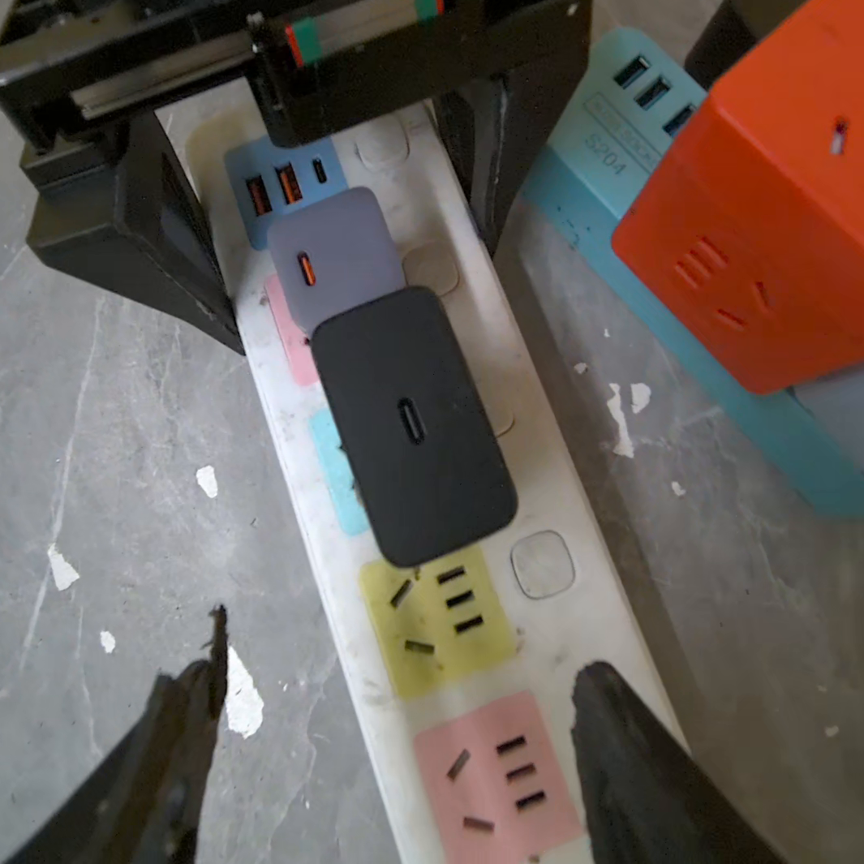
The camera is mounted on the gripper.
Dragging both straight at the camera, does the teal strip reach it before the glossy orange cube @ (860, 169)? no
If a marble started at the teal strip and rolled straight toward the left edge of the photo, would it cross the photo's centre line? yes
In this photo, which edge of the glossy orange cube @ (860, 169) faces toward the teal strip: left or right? left
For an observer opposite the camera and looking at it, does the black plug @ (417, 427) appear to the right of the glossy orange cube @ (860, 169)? yes
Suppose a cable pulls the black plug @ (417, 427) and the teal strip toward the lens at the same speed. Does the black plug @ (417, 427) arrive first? yes
